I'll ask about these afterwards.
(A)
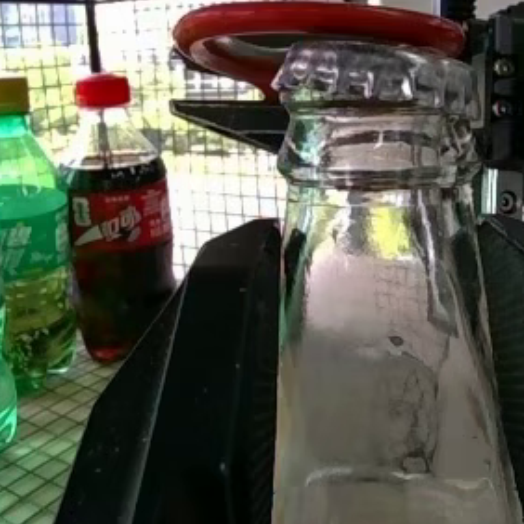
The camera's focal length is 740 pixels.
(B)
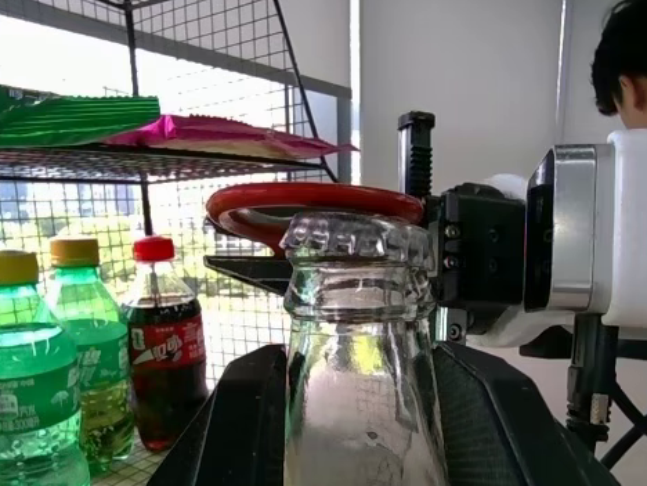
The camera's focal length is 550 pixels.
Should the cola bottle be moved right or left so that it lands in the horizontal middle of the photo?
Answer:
Right
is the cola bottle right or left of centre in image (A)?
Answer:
Left
